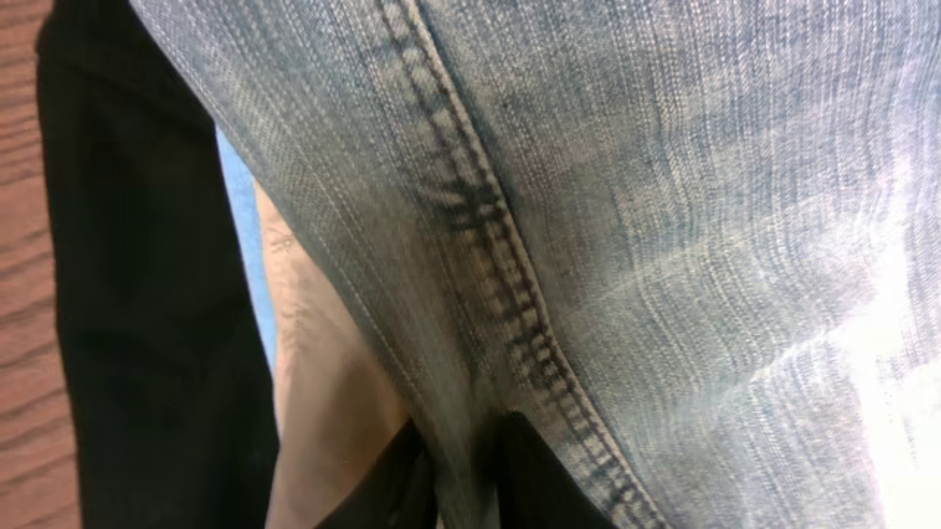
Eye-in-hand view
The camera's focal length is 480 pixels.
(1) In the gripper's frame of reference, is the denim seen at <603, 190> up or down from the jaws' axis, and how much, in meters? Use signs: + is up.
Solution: 0.045
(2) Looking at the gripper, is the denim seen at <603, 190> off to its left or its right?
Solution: right
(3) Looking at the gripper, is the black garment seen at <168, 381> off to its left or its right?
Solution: left
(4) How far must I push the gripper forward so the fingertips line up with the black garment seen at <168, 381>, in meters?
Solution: 0.026
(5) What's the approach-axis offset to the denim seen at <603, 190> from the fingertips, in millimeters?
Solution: 19
